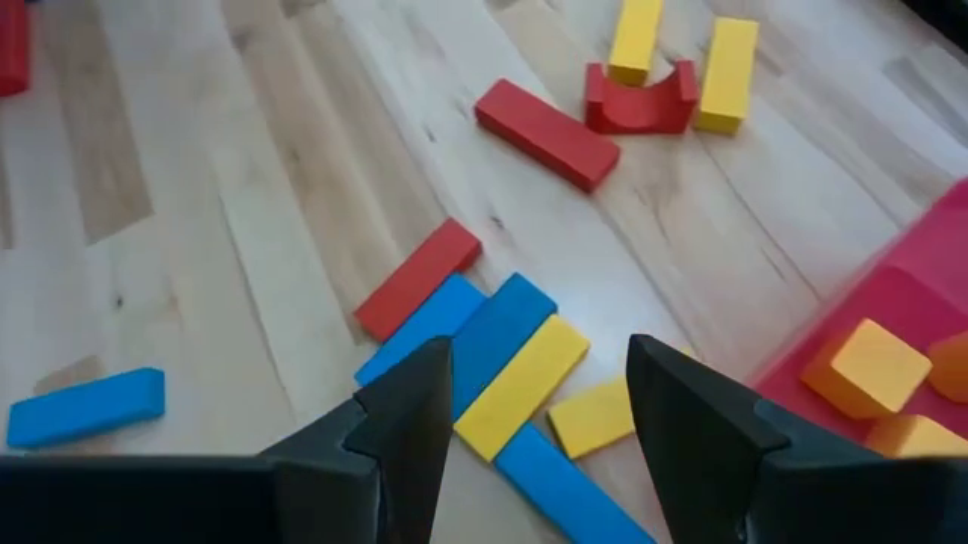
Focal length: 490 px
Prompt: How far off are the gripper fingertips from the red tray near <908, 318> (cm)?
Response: 24.0 centimeters

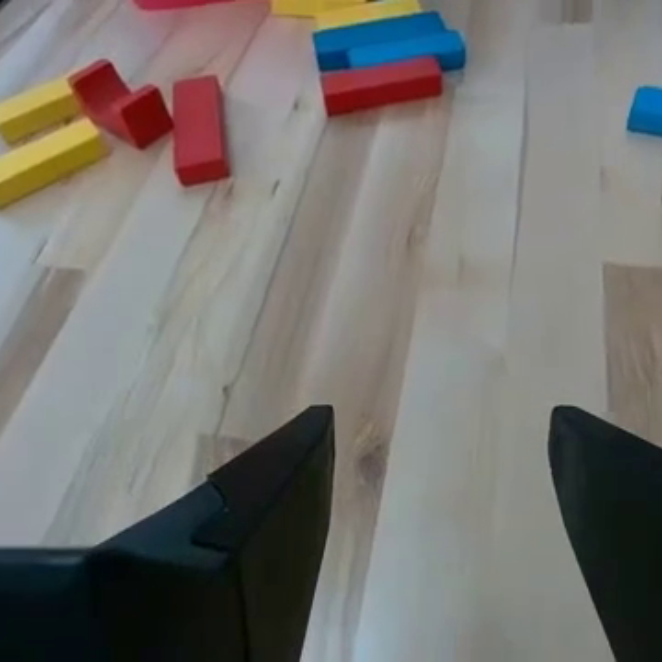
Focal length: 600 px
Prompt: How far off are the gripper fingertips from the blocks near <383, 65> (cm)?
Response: 33.4 centimeters

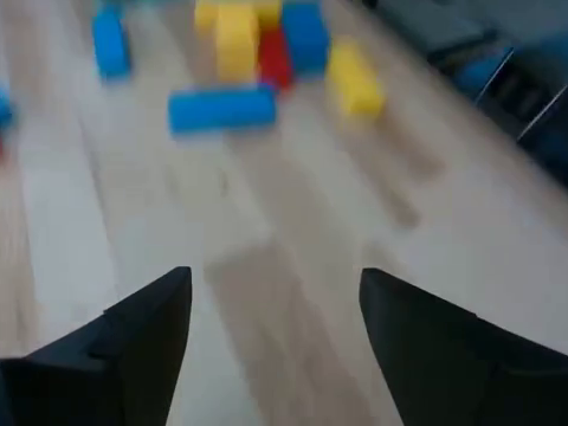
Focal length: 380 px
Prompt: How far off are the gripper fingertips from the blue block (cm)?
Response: 18.6 centimeters

